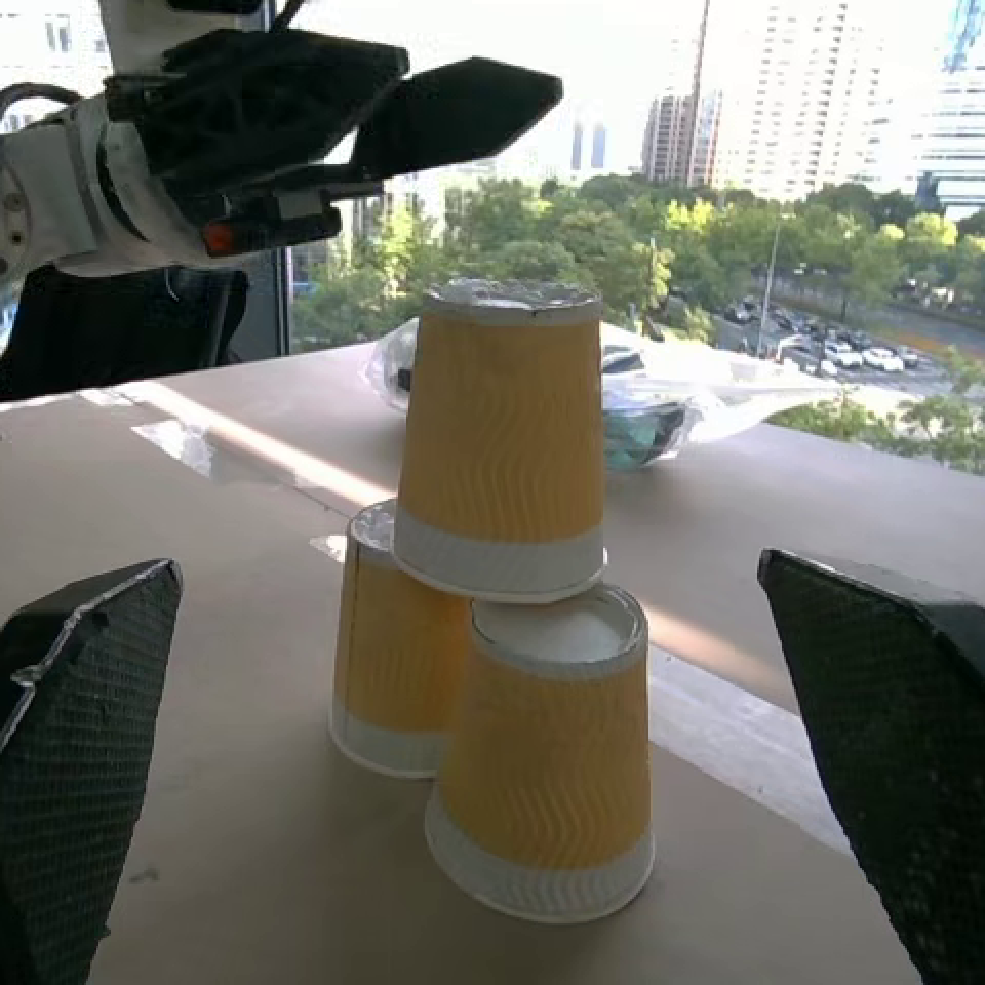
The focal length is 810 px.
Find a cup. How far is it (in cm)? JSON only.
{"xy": [540, 805], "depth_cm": 23.3}
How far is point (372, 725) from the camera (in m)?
0.29
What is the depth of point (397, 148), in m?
0.27
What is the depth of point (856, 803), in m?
0.08
